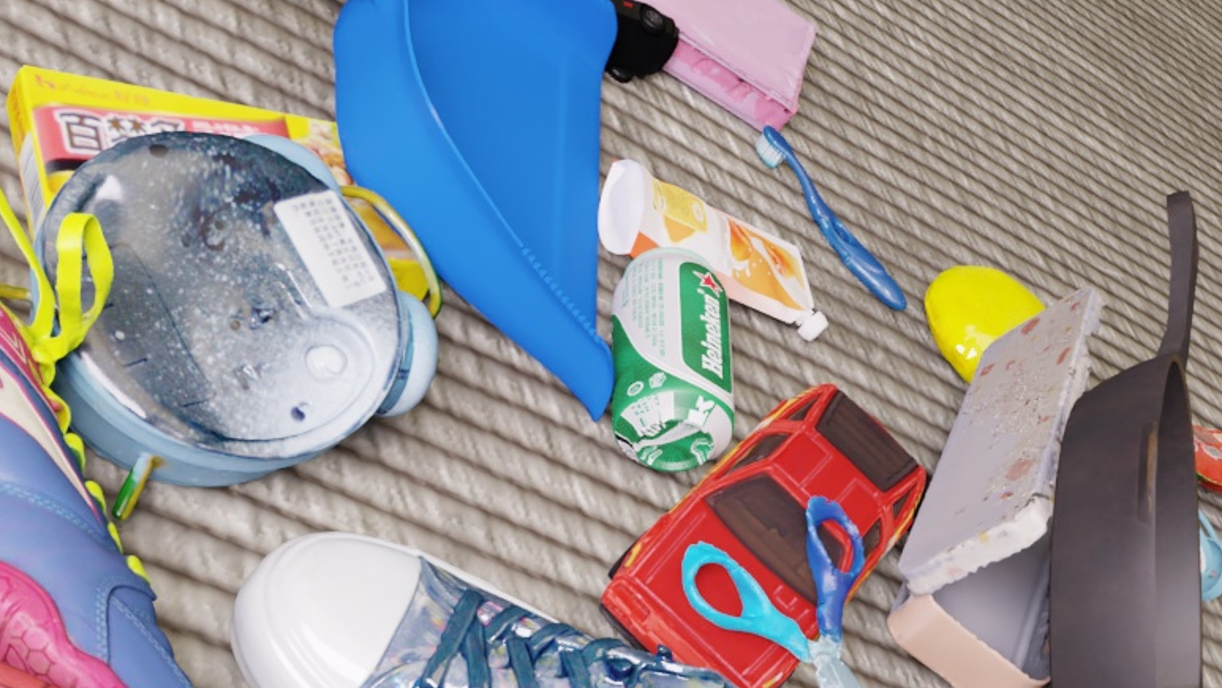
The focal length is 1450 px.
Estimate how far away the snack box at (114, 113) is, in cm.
56.9
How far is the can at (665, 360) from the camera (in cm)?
63.8
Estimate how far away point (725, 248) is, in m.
0.710
